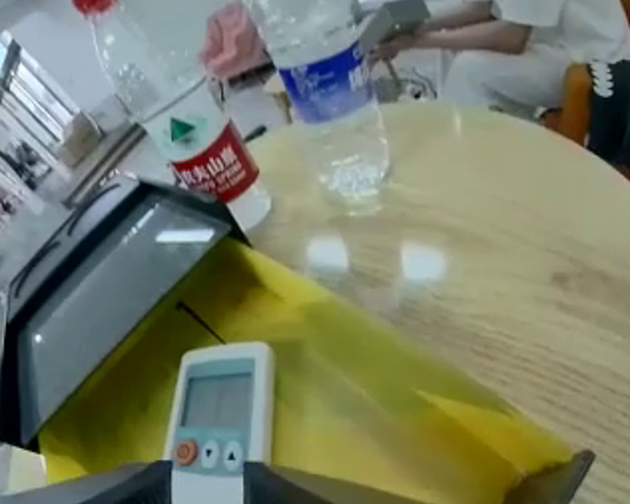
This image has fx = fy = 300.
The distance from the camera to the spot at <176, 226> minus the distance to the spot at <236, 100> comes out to -2958 mm.
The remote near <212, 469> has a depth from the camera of 119 mm.
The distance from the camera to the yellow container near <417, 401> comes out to 141 mm.
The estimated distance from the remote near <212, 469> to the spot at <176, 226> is 163 mm.
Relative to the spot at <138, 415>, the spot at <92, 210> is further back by 110 mm.
